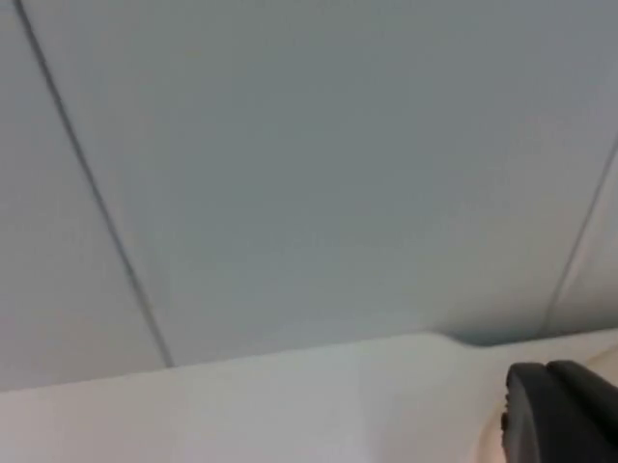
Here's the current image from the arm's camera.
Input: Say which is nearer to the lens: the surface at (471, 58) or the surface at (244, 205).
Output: The surface at (471, 58)
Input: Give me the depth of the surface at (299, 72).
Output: 37.4 centimeters
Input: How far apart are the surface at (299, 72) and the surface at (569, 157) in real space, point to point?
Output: 23.4 centimeters
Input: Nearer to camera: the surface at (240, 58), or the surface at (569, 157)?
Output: The surface at (240, 58)
